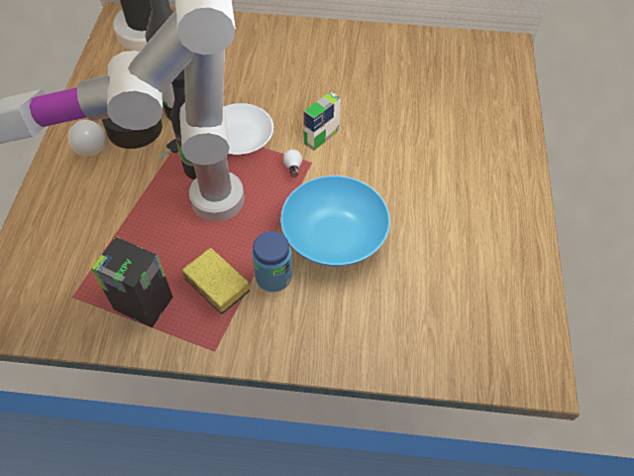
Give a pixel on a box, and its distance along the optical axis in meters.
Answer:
[133,281], 0.913 meters

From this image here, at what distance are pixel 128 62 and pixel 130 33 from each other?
559 millimetres

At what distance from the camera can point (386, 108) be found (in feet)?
4.240

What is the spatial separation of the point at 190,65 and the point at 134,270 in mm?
300

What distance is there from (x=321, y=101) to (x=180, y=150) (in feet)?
0.887

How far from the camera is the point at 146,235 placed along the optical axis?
111.6 centimetres

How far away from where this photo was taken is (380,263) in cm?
109.0

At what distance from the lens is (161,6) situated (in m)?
1.066

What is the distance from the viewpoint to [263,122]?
1.249 meters

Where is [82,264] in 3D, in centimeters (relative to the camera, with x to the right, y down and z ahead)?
(-39.7, 4.4, 108.3)

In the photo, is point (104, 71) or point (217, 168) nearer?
point (217, 168)

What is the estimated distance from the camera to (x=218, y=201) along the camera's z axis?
43.86 inches

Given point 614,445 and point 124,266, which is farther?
point 614,445

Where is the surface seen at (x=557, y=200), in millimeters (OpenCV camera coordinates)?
(846, -131, 2253)

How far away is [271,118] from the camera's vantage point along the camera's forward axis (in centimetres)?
127.4

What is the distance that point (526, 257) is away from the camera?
1.099m

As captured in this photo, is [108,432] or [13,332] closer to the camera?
[108,432]

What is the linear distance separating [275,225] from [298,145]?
19.3 centimetres

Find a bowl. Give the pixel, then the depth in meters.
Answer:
(335, 220), 1.133 meters
